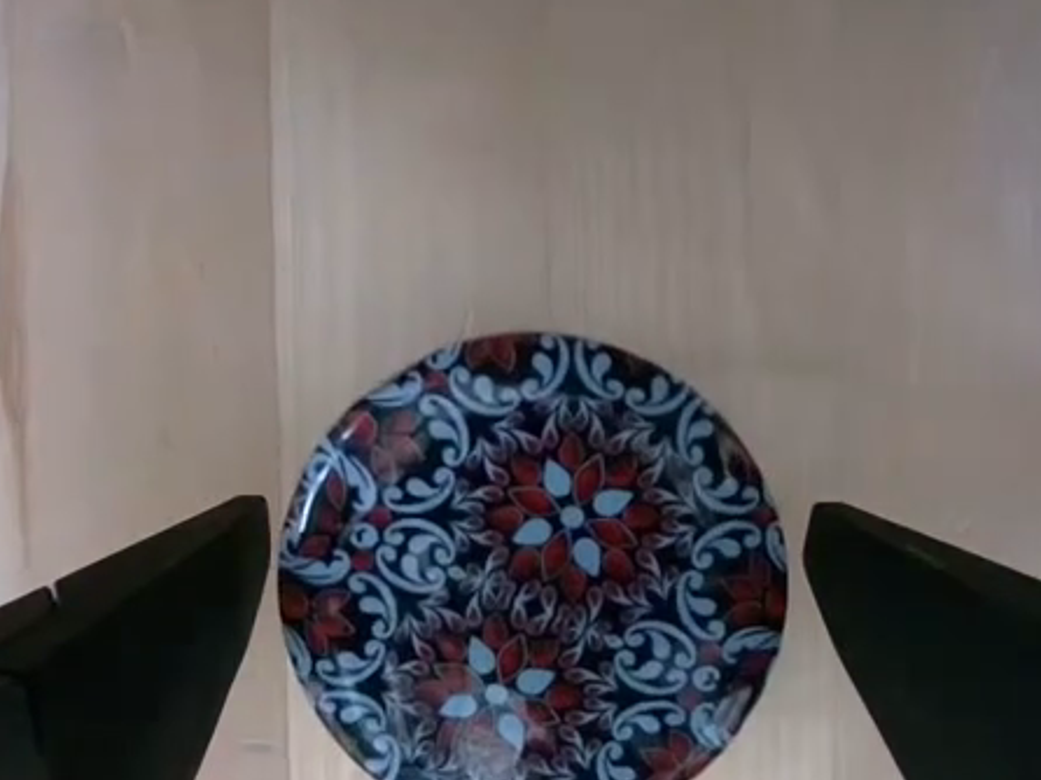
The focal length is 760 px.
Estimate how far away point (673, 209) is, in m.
0.12
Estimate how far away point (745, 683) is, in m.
0.09
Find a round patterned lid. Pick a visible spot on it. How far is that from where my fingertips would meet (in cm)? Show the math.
Where the fingertips would meet: pixel (534, 532), depth ≈ 11.0 cm
Round patterned lid: pixel (533, 545), depth ≈ 8.9 cm
Forward = object depth - fingertip depth = 8.9 - 11.0 = -2.1 cm
Right of the fingertips ≈ -0.2 cm
Down from the fingertips ≈ -0.2 cm
Distance = sqrt(forward^2 + right^2 + down^2) = sqrt((-2.1)^2 + (-0.2)^2 + (-0.2)^2) = 2.1 cm
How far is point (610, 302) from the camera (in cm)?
12.7
